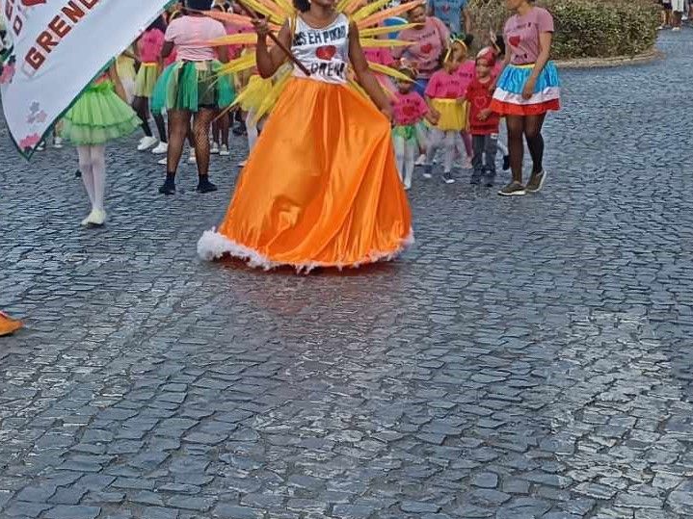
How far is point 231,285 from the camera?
349 inches

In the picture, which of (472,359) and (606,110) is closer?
(472,359)

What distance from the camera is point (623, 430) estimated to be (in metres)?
6.02

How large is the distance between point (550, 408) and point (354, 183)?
352cm

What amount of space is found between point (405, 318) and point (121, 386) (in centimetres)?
203

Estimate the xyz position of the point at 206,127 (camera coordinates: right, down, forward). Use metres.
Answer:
(-1.20, -1.14, 12.77)

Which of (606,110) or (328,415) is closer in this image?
(328,415)

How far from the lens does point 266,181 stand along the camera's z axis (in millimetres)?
9602

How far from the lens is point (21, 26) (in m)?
8.02

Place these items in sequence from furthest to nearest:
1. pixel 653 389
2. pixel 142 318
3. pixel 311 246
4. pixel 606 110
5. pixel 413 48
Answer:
pixel 606 110, pixel 413 48, pixel 311 246, pixel 142 318, pixel 653 389

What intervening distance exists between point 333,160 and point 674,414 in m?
3.96

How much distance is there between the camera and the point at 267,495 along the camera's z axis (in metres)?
5.16

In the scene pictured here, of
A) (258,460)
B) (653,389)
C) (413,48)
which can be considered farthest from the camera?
(413,48)

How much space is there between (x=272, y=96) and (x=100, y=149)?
1.35m

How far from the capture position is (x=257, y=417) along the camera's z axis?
6.10 metres

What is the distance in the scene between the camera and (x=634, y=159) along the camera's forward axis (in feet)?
50.4

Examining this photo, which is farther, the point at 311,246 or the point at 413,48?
the point at 413,48

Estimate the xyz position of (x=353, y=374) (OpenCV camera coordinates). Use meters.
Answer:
(0.03, 0.53, 6.82)

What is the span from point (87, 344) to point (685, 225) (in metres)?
5.65

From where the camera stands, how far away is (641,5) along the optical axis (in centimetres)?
3198

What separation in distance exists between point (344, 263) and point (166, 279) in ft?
3.69

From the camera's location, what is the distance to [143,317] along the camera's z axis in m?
7.92

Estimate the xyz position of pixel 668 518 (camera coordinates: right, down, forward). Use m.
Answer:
(1.09, 0.88, 5.02)
